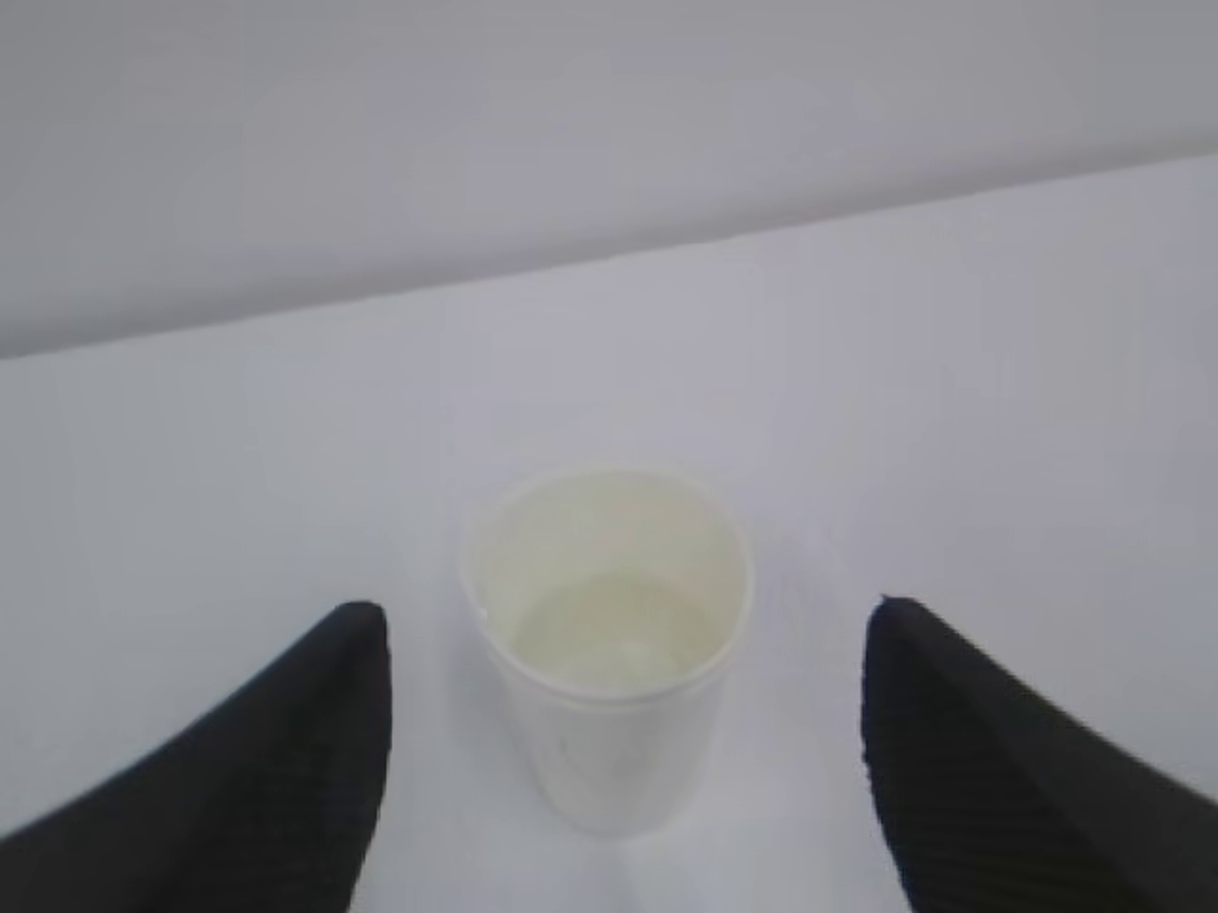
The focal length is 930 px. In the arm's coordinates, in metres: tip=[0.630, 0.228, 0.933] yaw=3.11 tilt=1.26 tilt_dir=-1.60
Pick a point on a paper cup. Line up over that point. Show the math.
Paper cup: at (609, 657)
Where the gripper would land: below the picture
Error right in the picture ≈ -0.004 m
Error up in the picture ≈ 0.128 m
Picture right, in the arm's axes = (cos(yaw), sin(yaw)) = (cos(3.11), sin(3.11)) = (-1.000, 0.032)
Picture up, in the arm's axes = (-sin(yaw), cos(yaw)) = (-0.032, -1.000)
Move = error right · picture right + error up · picture up = -0.004 · (-1.000, 0.032) + 0.128 · (-0.032, -1.000) = (0.000, -0.128) m
Goal = tip + move = (0.630, 0.228) + (0.000, -0.128) = (0.630, 0.100) m
Length of the move = √(0.000² + (-0.128)²) = 0.128 m
Lined up to begin with (within 0.02 m)? 0.128 ≥ 0.02, so no
